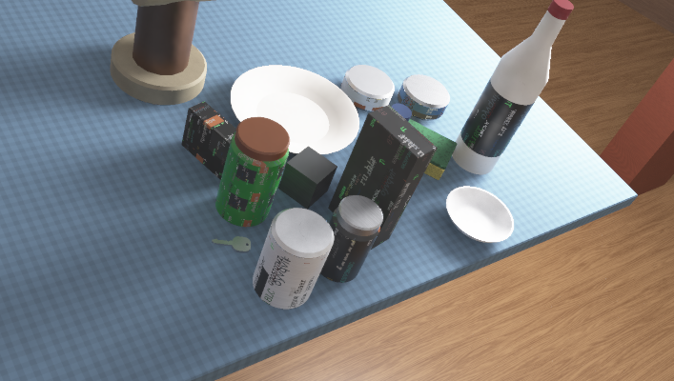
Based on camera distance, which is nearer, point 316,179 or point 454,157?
point 316,179

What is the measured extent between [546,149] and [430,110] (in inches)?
9.12

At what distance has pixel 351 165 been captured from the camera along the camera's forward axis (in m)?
0.952

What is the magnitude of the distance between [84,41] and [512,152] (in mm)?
707

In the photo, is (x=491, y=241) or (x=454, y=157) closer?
(x=491, y=241)

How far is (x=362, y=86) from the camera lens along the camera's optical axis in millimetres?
1179

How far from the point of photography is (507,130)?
1101 millimetres

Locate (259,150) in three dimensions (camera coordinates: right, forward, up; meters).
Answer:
(-0.090, 0.857, 0.047)

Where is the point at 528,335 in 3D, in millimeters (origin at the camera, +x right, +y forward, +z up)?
(588, 2212, -446)

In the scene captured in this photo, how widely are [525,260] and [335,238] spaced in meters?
1.691

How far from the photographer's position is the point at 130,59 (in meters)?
1.057

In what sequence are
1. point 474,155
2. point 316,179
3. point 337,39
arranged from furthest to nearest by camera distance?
point 337,39 > point 474,155 > point 316,179

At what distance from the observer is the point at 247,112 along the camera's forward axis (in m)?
1.089

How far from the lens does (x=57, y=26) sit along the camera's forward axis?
1.115m

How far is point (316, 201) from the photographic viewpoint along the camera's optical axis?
3.352 ft

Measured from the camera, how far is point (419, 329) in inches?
83.04

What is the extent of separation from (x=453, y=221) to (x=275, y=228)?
0.324 metres

